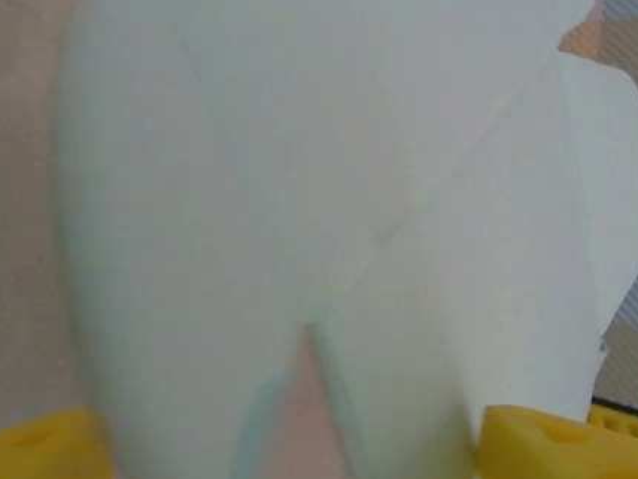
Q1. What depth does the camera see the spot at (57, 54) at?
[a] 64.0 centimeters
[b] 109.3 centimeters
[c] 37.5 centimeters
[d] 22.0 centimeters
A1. d

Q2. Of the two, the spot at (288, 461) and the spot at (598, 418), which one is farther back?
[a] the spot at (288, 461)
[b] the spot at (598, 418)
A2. a

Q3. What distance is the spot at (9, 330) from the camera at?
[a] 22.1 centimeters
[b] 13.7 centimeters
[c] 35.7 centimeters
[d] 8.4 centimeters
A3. a

